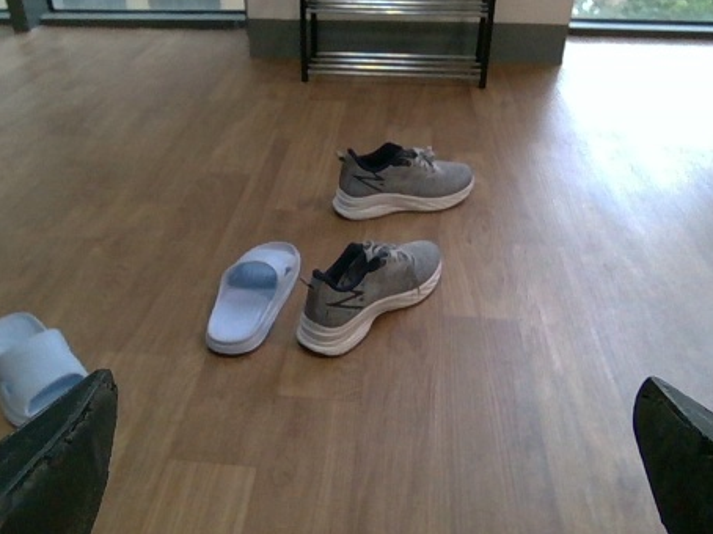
Prompt: Estimate the sneaker at (376,277)'s real width, not how big it looks in the image.
1. 36.4 centimeters 2. 23.5 centimeters 3. 15.2 centimeters 4. 9.8 centimeters
Response: 4

Prompt: What's the z-distance of the sneaker at (376,277) from the camera?
1. 86.5 centimeters 2. 10.7 centimeters 3. 21.4 centimeters 4. 43.0 centimeters
Response: 1

